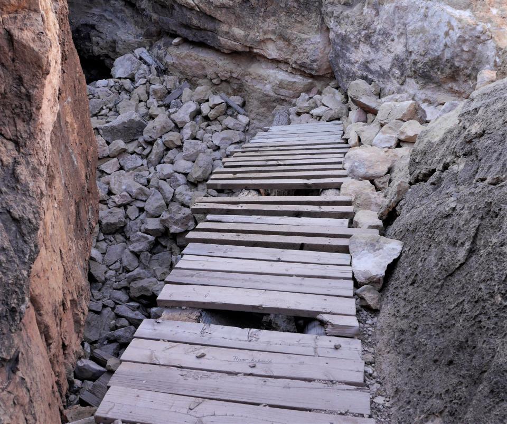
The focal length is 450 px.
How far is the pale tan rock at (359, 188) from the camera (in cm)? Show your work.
Edges: (340, 186), (375, 191)
Actual size ≈ 28.5 cm
Apparent size = √((375 - 340)² + (191 - 186)²) = 35 px
Depth = focal length × actual size / apparent size = 450 × 28.5 / 35 = 366.4 cm
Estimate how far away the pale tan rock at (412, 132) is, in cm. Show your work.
Edges: (416, 120), (403, 141)
Actual size ≈ 22.0 cm
Apparent size = √((416 - 403)² + (141 - 120)²) = 25 px
Depth = focal length × actual size / apparent size = 450 × 22.0 / 25 = 396.0 cm
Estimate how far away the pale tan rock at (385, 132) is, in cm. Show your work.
Edges: (392, 120), (383, 148)
Actual size ≈ 27.6 cm
Apparent size = √((392 - 383)² + (148 - 120)²) = 29 px
Depth = focal length × actual size / apparent size = 450 × 27.6 / 29 = 428.3 cm
